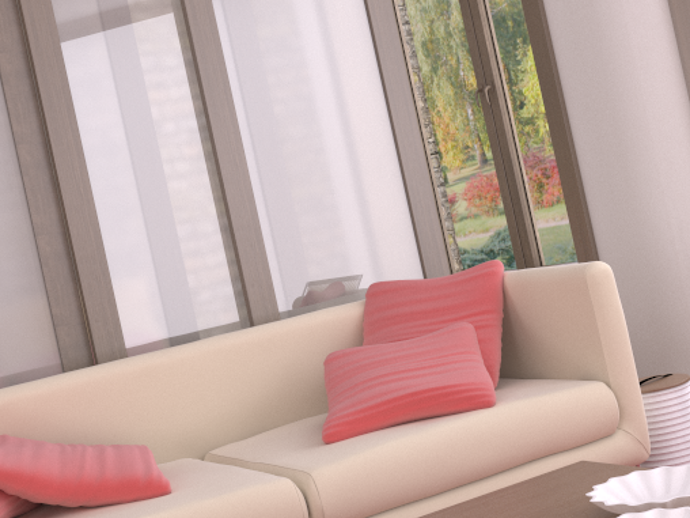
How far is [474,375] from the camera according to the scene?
335 cm

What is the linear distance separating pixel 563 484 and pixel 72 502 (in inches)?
49.1

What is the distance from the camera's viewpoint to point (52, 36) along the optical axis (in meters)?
3.88

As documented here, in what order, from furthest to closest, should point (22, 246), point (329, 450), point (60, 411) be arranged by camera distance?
point (22, 246) > point (60, 411) > point (329, 450)

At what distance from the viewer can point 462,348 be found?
3.54 meters

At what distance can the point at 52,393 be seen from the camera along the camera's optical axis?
350cm

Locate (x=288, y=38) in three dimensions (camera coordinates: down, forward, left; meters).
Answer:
(-0.78, 4.22, 0.20)

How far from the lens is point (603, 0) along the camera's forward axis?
4.99 meters

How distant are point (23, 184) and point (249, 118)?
0.79m

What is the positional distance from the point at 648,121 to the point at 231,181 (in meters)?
1.84

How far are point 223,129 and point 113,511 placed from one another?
1542 millimetres

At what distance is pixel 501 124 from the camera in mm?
6314

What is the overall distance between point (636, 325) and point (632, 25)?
1282 millimetres

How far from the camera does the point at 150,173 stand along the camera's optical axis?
13.1 feet

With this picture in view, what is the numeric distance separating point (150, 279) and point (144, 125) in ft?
1.69

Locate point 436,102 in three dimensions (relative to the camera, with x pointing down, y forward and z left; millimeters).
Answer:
(-890, 6849, -521)

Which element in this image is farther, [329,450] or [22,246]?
[22,246]

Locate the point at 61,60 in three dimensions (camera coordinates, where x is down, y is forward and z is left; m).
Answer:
(-0.65, 3.89, 0.92)

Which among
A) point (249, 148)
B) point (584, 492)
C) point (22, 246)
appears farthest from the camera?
point (249, 148)

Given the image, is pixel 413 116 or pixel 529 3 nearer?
pixel 413 116

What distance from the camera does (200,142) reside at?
4.10 meters

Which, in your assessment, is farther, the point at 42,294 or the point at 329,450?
the point at 42,294

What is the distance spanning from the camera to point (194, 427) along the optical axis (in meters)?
3.69
